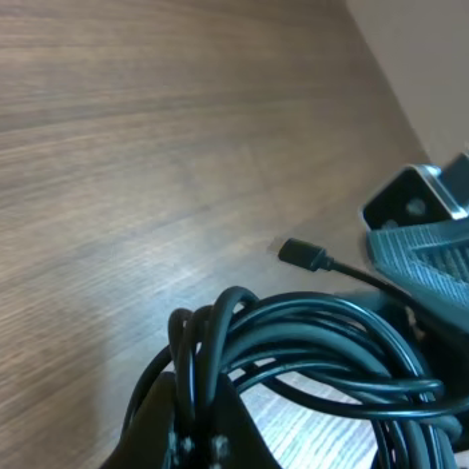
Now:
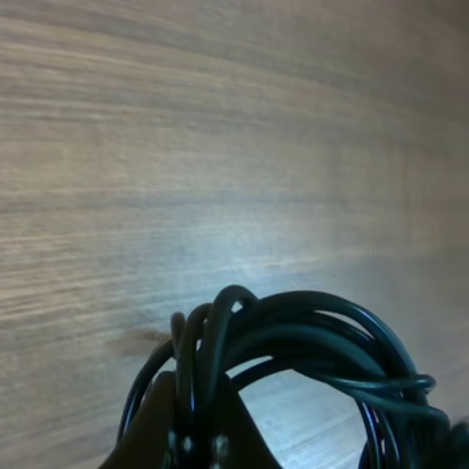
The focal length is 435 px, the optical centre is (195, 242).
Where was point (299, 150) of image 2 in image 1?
[148, 179]
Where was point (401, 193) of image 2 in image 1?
[259, 179]
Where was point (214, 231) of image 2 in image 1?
[88, 284]
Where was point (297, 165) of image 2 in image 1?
[150, 193]
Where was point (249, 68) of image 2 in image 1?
[72, 124]
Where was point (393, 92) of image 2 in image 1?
[220, 95]
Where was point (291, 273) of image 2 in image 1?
[178, 291]
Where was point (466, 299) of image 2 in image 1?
[352, 248]
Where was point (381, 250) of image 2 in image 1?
[258, 237]
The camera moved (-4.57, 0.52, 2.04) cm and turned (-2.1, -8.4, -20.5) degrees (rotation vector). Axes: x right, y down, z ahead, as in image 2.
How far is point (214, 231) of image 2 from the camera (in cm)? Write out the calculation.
Same point in image 1: (88, 284)
Lens distortion: small
Corrected for the turn = (88, 284) rotated by (2.1, 8.4, 20.5) degrees = (148, 239)
Disparity in x = 148 - 214 = -66 px
Pixels from centre = 148 - 195 = -47 px
Depth = (focal length * move right - pixels from centre * move ahead) / disparity = (435 * (-4.57) - (-47) * 2.04) / (-66) = (-1987.95 - (-95.88)) / (-66) = -1892.07 / (-66) = 28.7 cm
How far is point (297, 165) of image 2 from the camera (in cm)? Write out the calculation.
Same point in image 1: (150, 193)
Lens distortion: small
Corrected for the turn = (150, 193) rotated by (2.1, 8.4, 20.5) degrees = (235, 176)
Disparity in x = 235 - 297 = -62 px
Pixels from centre = 235 - 195 = 40 px
Depth = (focal length * move right - pixels from centre * move ahead) / disparity = (435 * (-4.57) - 40 * 2.04) / (-62) = (-1987.95 - 81.6) / (-62) = -2069.55 / (-62) = 33.4 cm
